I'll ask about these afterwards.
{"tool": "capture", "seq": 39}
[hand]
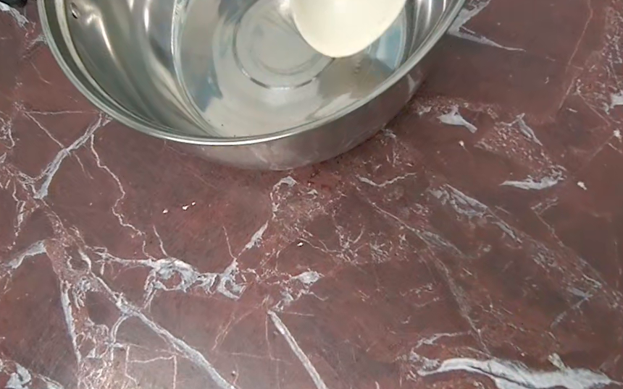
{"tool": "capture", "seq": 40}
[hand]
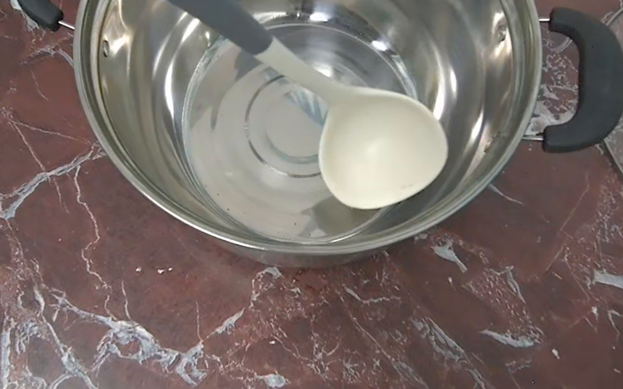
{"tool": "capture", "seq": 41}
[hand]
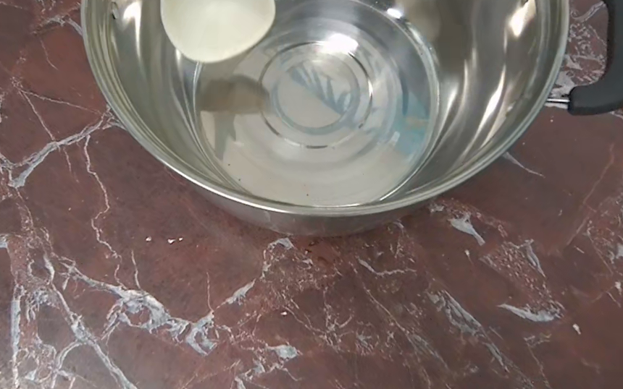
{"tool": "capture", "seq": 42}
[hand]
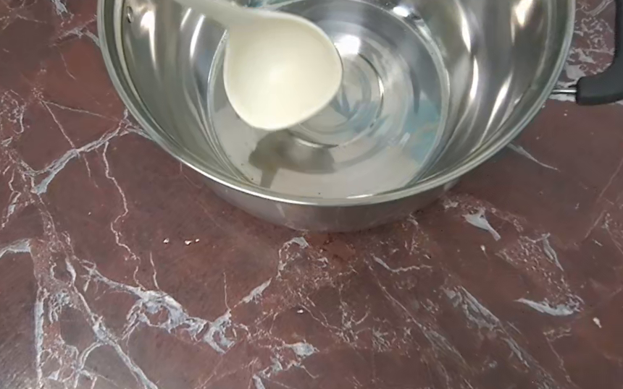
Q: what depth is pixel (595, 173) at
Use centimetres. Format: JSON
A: {"result_cm": 34.9}
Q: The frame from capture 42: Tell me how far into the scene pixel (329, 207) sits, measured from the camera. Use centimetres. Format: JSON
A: {"result_cm": 21.8}
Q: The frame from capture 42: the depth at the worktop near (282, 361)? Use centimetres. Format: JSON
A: {"result_cm": 31.2}
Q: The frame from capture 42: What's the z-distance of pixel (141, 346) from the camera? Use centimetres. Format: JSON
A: {"result_cm": 31.5}
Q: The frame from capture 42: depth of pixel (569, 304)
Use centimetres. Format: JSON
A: {"result_cm": 32.0}
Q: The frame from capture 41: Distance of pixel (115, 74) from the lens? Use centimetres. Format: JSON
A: {"result_cm": 24.7}
